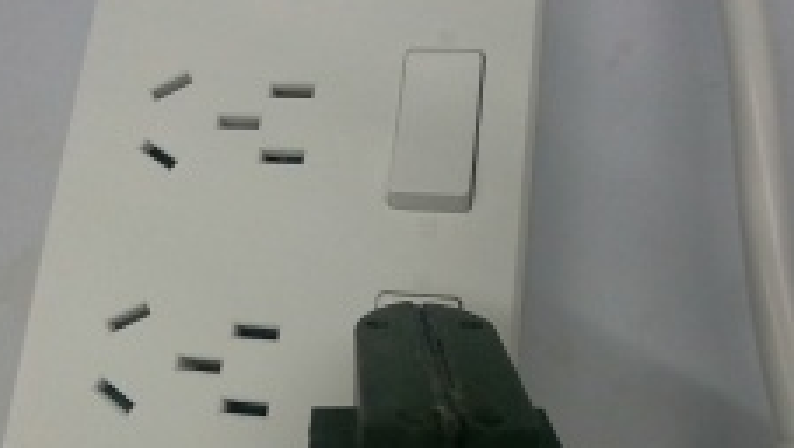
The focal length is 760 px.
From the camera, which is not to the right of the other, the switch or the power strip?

The power strip.

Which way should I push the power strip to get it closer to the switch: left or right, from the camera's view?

Right.

